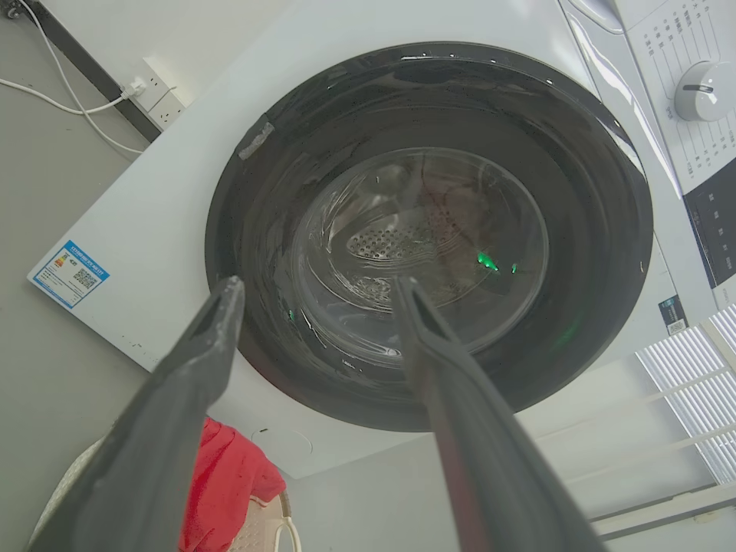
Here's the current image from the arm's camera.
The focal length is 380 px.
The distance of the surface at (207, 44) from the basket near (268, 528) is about 104.2 cm.
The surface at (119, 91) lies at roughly 93.7 cm from the camera.
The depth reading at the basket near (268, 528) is 54.5 cm.
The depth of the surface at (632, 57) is 37.2 cm.
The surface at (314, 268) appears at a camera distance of 50.0 cm.
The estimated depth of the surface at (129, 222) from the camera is 44.7 cm.
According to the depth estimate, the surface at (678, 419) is 332.0 cm from the camera.
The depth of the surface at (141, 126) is 98.1 cm.
